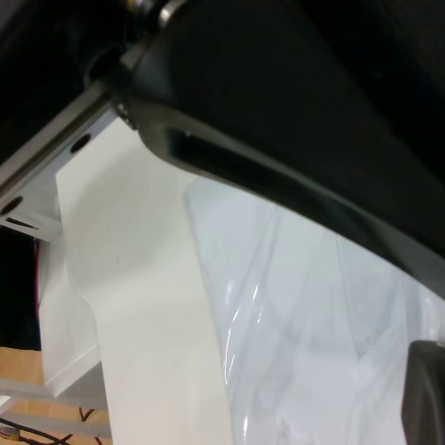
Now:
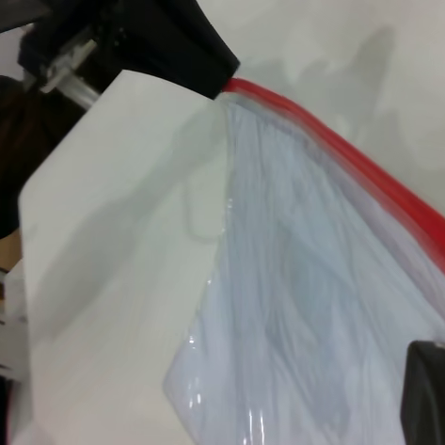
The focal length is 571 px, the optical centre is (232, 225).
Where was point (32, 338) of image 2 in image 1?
[62, 201]
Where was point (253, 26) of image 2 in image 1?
out of view
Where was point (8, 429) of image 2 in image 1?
[36, 287]
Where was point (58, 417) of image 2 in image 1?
[95, 286]
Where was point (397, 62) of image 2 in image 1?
out of view
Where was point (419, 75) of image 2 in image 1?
out of view
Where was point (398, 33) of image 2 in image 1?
out of view
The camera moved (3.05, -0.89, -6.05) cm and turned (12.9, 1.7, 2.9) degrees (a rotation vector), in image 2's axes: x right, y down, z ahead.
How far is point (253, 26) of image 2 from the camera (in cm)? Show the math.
In image 1: out of view, so can't triangulate
Estimated depth ≈ 55.9 cm
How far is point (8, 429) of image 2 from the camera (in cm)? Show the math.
In image 1: (36, 287)
Lens distortion: small
Without the rotation = (36, 287) rotated by (-12.9, -1.7, -2.9) degrees = (13, 435)
Disparity in y = 435 - 429 = 6 px, too small to triangulate
Estimated depth ≈ 103.3 cm
